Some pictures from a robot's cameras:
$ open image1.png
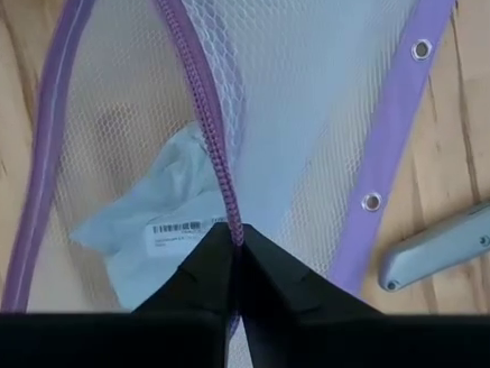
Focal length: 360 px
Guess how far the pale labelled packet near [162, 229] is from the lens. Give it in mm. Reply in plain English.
Approximately 237 mm.

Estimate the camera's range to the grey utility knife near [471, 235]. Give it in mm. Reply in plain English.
The depth is 270 mm.

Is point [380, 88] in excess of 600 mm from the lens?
No.

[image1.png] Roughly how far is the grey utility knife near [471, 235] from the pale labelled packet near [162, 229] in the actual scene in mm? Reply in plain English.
approx 213 mm

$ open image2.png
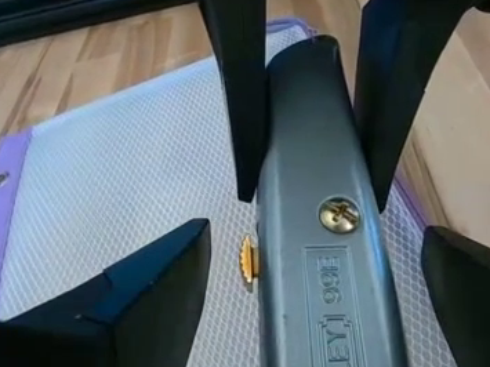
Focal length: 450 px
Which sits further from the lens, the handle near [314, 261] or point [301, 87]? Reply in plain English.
Point [301, 87], it's more distant.

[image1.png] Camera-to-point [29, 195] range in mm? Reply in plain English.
About 234 mm from the camera.

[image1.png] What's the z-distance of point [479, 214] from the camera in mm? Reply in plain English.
The depth is 271 mm.

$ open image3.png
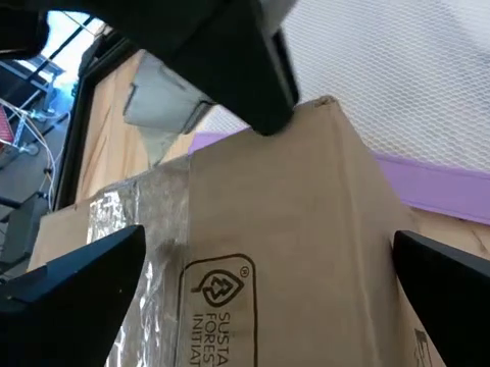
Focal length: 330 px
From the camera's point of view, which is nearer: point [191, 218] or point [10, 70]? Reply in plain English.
Point [191, 218], by the look of it.

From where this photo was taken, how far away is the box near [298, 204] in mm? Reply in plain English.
93 mm, roughly.

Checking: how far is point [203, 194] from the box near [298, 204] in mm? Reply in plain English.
It comes to 35 mm.

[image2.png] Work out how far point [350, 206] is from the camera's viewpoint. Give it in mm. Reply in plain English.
Depth: 111 mm.

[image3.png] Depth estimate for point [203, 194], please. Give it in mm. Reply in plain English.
113 mm from the camera.

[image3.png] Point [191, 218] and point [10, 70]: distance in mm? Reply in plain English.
Roughly 3978 mm.

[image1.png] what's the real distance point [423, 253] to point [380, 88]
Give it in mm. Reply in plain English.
The distance is about 118 mm.

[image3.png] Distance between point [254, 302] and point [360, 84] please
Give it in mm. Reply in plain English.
Close to 205 mm.

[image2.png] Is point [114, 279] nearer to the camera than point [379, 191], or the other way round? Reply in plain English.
Point [114, 279] sits closer.

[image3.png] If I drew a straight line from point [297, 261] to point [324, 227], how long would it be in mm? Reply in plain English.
About 12 mm.

